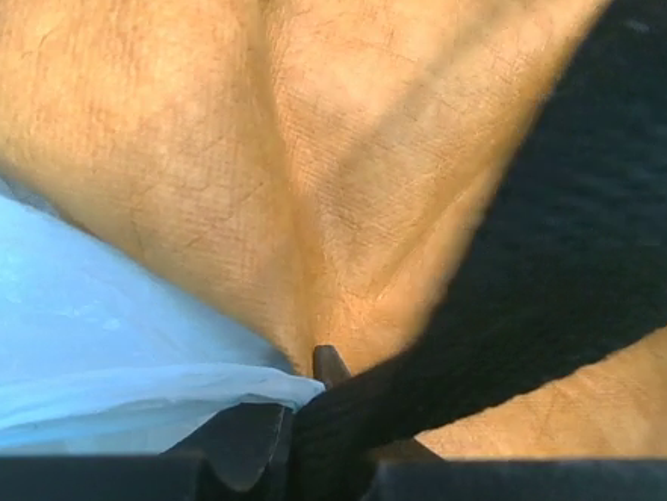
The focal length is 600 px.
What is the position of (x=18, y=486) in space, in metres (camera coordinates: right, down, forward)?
(-0.017, 0.013, 0.031)

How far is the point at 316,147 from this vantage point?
174mm

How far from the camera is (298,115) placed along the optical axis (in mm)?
173

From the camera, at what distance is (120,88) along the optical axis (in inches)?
5.36

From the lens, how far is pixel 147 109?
136mm

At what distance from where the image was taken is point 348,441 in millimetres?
84

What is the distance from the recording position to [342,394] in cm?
10.4

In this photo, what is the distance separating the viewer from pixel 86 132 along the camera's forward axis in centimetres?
13.4

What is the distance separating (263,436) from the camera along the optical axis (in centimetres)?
8.3

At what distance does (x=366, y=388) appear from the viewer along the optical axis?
0.106 meters
